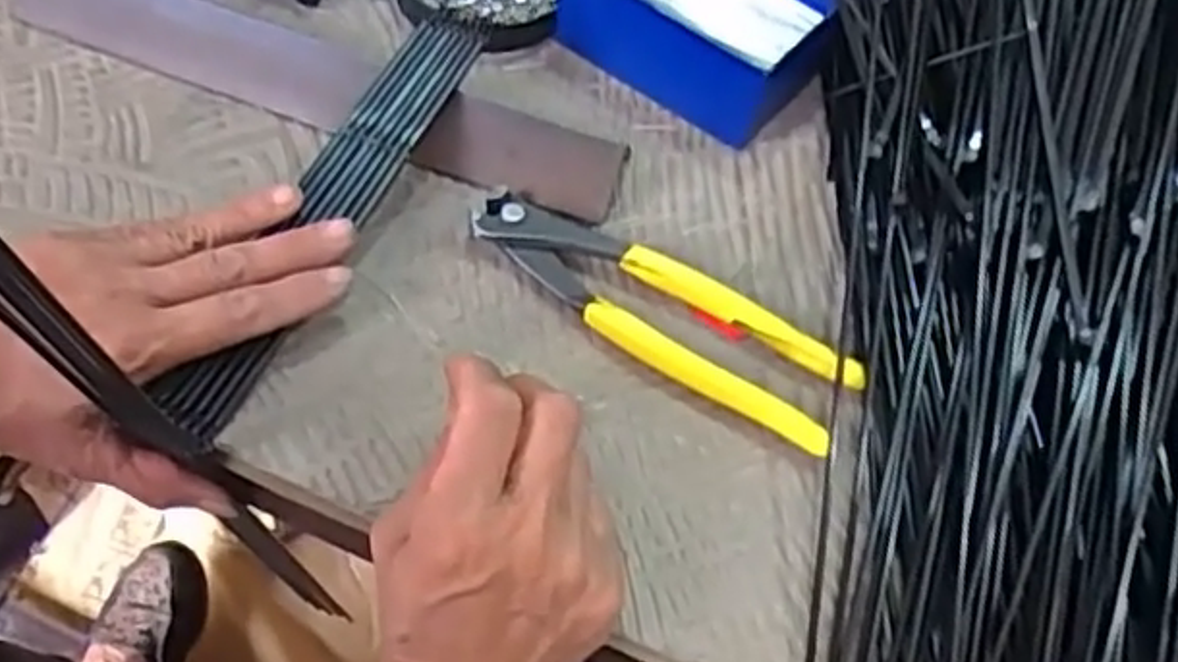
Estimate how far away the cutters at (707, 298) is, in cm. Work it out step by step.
Opposite edges: (490, 194), (858, 390)
Real span ≈ 16.1 cm
Apparent span = √((858 − 490)² + (390 − 194)²) = 417 px
Focal length ≈ 1130 px
Distance from the camera = focal length × real span / apparent span = 1130 × 16.1 / 417 = 43.6 cm
